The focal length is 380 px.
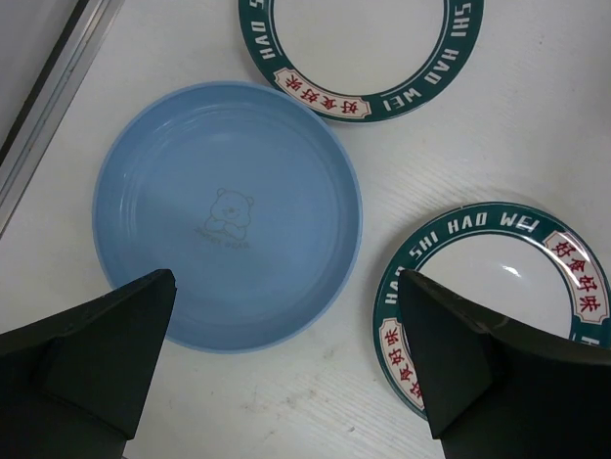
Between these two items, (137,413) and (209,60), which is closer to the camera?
(137,413)

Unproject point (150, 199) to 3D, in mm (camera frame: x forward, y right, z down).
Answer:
(302, -123, -24)

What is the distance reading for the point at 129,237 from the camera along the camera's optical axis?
300mm

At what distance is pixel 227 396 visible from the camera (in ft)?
1.00

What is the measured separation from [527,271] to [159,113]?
1.006 ft

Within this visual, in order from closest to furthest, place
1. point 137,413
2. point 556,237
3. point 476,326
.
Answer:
point 476,326 → point 137,413 → point 556,237

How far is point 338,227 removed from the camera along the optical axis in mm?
294

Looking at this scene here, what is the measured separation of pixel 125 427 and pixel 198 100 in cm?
24.0

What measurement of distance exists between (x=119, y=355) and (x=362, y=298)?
22.1cm

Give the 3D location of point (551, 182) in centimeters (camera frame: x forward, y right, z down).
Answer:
(29.5, 19.1, -3.6)

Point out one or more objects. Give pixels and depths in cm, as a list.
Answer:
- blue plate (225, 214): 30.1 cm

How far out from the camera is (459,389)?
9.3cm

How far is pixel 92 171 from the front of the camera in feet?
1.00

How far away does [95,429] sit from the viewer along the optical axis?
3.53 inches

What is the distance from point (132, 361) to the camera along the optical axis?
109 mm

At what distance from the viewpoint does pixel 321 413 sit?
11.95 inches

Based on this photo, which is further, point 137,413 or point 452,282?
point 452,282

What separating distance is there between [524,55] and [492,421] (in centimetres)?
30.5
